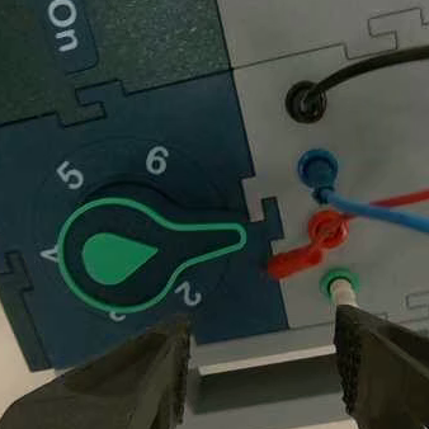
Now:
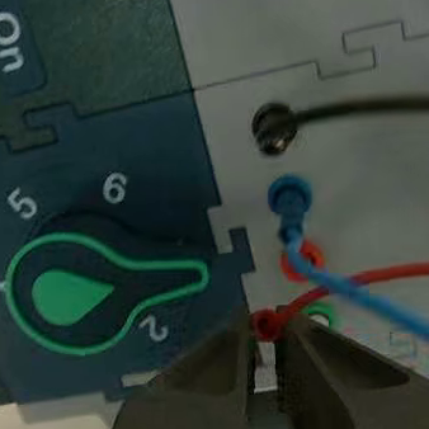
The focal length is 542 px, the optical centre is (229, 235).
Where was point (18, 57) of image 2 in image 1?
[73, 39]
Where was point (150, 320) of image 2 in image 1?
[185, 286]
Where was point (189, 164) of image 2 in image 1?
[226, 138]
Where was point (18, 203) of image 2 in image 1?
[66, 175]
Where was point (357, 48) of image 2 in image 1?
[381, 32]
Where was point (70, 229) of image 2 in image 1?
[118, 195]
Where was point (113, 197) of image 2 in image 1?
[155, 169]
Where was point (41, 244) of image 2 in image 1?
[92, 207]
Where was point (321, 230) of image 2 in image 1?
[346, 199]
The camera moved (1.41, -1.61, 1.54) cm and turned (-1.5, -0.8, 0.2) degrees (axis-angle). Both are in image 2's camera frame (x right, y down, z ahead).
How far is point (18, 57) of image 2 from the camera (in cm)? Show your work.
Match in image 1: (73, 39)
Lens distortion: small
Without the rotation = (73, 39) rotated by (1.5, 0.8, -0.2) degrees = (79, 24)
Shift in x = 79 - 18 = 61 px
Pixels from centre = 79 - 229 = -150 px
Depth = (focal length * move right - pixels from centre * move ahead) / shift = (542 * 1.41 - (-150) * 1.54) / 61 = (764.22 - (-231)) / 61 = 995.22 / 61 = 16.3 cm
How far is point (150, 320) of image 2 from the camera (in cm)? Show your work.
Match in image 1: (185, 286)
Lens distortion: small
Without the rotation = (185, 286) rotated by (1.5, 0.8, -0.2) degrees = (193, 272)
Shift in y = 272 - 320 = -48 px
Pixels from centre = 272 - 235 = 37 px
Depth = (focal length * move down - pixels from centre * move ahead) / shift = (542 * (-1.61) - 37 * 1.54) / (-48) = (-872.62 - 56.98) / (-48) = -929.6 / (-48) = 19.4 cm
